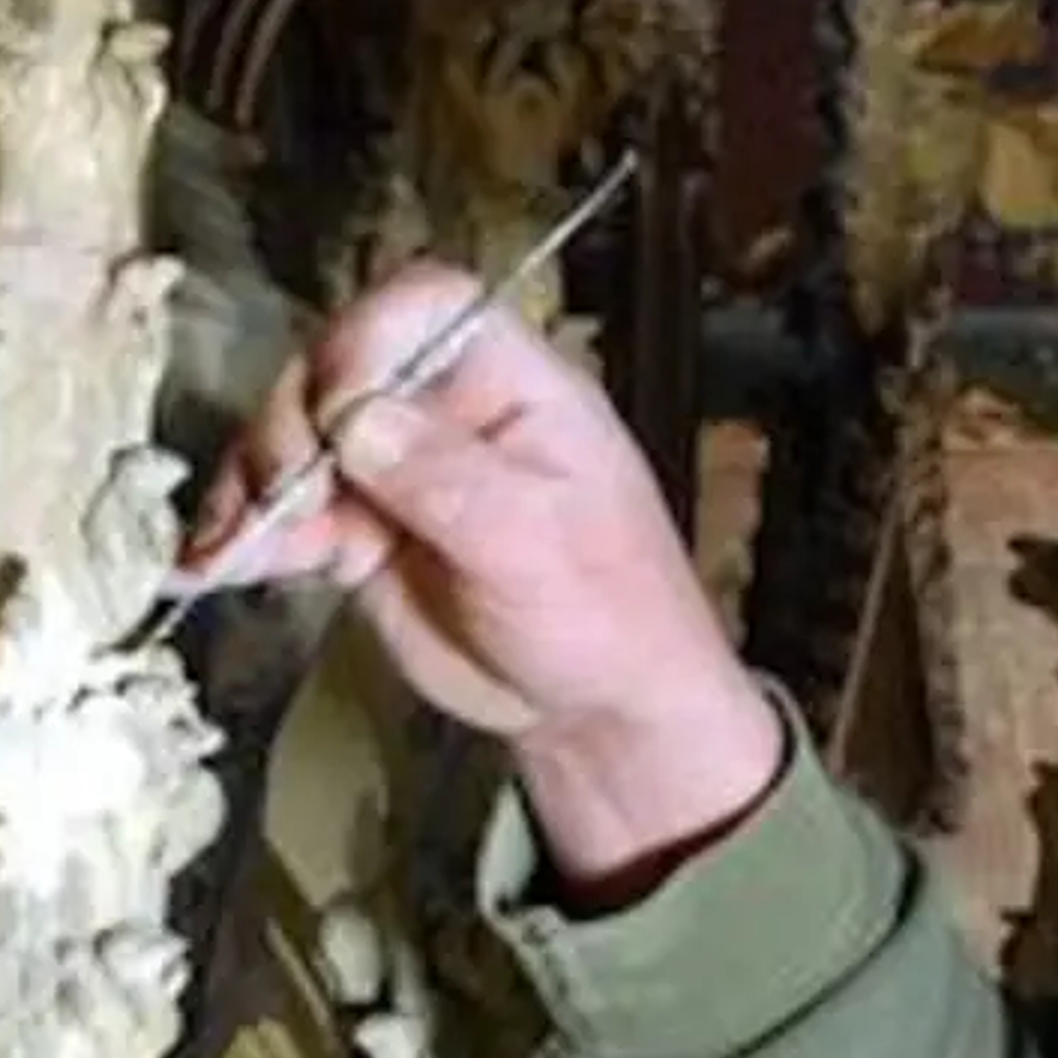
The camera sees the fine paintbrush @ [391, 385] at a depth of 180 centimeters.
